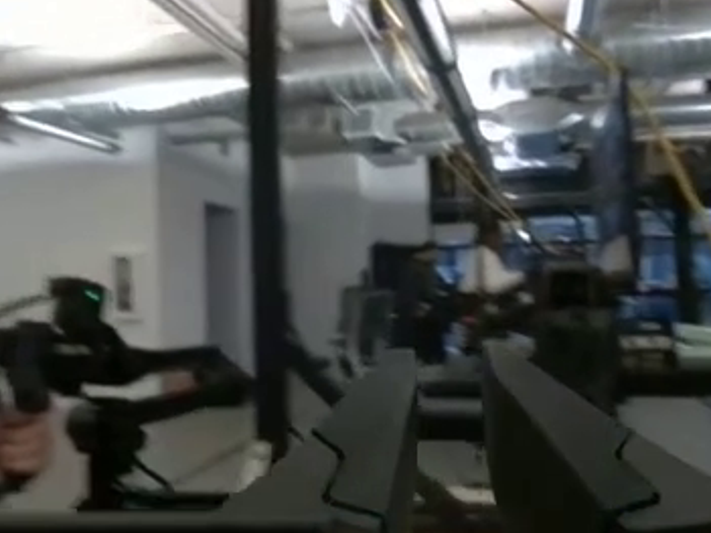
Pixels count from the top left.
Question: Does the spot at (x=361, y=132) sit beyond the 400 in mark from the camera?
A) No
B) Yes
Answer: A)

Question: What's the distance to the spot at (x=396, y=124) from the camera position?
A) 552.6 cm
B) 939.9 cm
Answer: A)

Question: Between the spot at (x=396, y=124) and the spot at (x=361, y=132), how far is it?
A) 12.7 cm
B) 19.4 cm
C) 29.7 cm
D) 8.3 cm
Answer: C)

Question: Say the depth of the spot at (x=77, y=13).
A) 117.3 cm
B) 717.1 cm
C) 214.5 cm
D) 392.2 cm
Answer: D)

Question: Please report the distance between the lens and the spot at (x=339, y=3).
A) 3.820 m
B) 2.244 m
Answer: A)

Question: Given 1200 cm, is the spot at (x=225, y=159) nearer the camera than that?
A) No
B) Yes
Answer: B)

